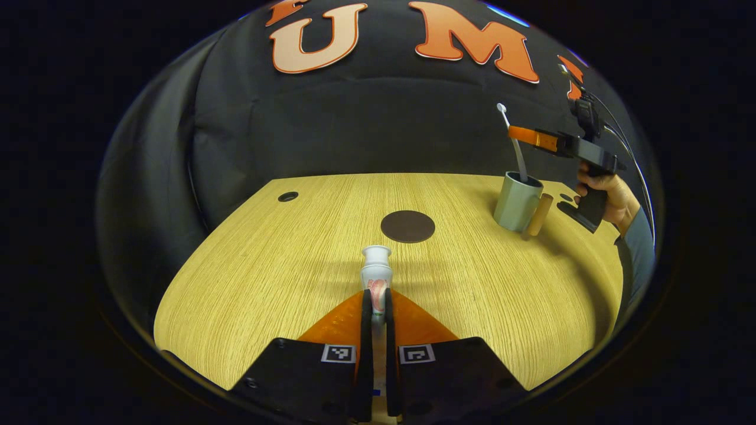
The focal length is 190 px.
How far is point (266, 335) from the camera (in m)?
0.165
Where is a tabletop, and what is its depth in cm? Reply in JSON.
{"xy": [289, 196], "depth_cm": 48.1}
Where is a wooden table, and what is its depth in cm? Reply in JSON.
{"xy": [265, 265], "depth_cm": 27.1}
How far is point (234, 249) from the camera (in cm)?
30.1
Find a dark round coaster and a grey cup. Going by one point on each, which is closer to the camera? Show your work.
Dark round coaster: pixel (407, 226), depth ≈ 34.8 cm
Grey cup: pixel (518, 202), depth ≈ 28.1 cm
Depths: 28.1 < 34.8
Closer to the camera: grey cup
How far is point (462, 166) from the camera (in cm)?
52.9
